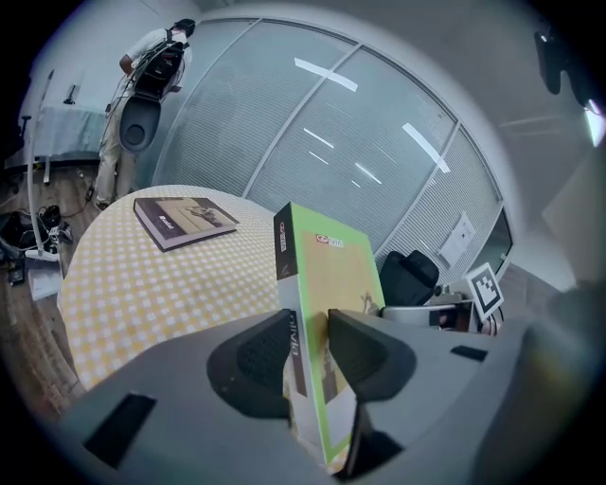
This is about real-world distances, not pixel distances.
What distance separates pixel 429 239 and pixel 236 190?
1.618 m

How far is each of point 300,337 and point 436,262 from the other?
1.552 meters

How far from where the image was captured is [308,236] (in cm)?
11.6

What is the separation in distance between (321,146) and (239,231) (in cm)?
83.1

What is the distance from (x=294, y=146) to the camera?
34.96 inches

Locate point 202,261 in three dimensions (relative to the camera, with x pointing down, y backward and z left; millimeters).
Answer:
(40, -245, 202)

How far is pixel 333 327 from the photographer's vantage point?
9.6cm

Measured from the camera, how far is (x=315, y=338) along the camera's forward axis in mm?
97

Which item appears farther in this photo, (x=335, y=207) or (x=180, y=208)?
(x=335, y=207)

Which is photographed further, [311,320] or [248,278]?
[248,278]

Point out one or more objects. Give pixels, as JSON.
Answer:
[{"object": "person", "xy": [156, 57]}]

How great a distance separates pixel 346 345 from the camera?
78 millimetres

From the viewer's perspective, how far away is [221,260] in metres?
0.284

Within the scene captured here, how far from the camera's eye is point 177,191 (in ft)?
1.261

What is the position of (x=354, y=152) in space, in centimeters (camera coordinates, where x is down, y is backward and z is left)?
(-61.4, -87.0, -34.4)

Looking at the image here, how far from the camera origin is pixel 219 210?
397mm

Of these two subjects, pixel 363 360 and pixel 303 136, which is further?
pixel 303 136

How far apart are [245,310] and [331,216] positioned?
0.893 metres
